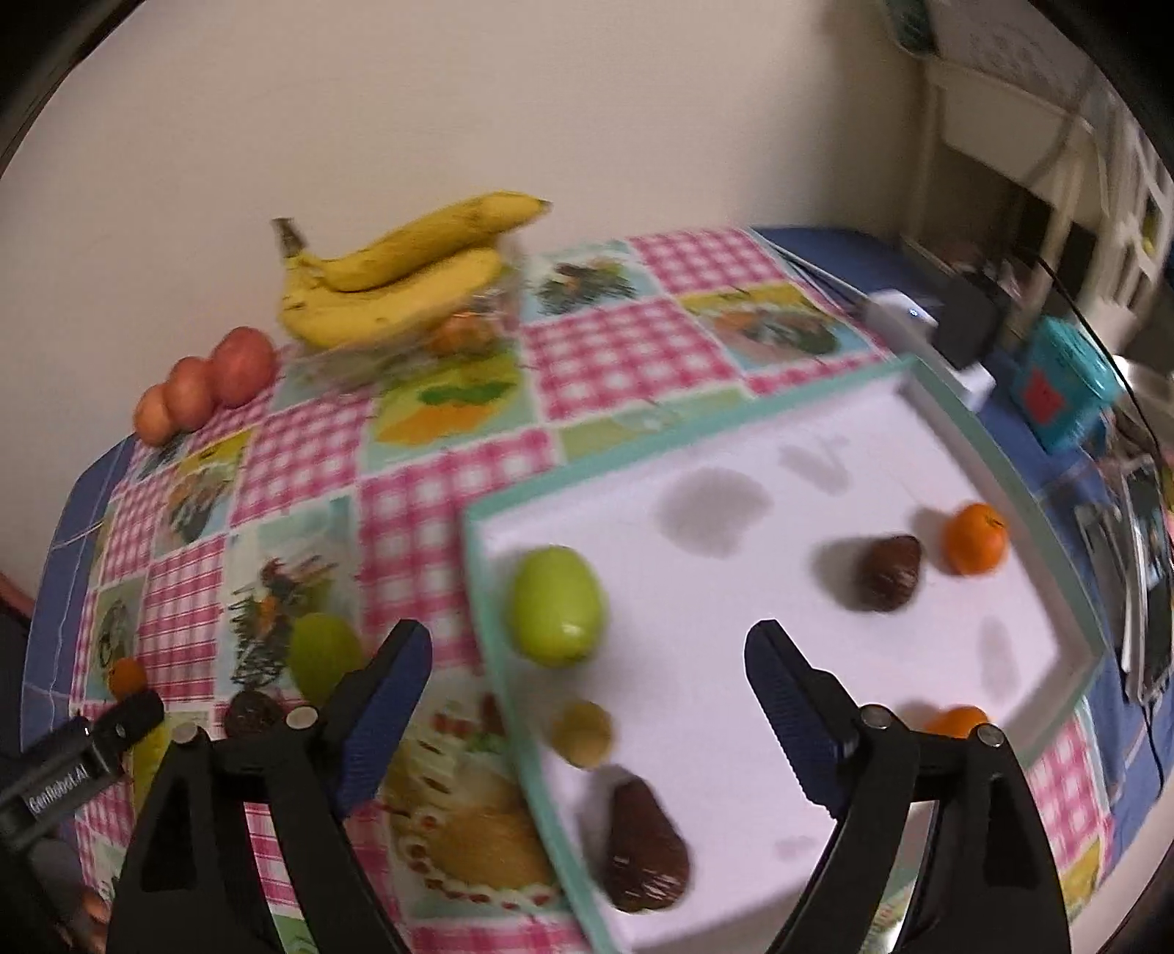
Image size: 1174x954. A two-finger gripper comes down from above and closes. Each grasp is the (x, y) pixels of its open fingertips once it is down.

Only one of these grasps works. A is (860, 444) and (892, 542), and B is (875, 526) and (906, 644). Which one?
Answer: B

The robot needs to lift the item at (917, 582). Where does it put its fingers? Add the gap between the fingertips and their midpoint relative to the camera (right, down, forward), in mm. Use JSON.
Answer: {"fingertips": [[850, 536], [915, 625]], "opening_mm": 55, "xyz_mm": [140, 36, 176]}

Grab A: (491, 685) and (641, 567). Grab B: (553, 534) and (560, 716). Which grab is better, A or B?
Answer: B

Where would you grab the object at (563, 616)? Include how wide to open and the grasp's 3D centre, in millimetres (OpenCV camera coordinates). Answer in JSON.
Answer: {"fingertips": [[555, 701], [569, 544]], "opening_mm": 72, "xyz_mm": [-9, 49, 188]}

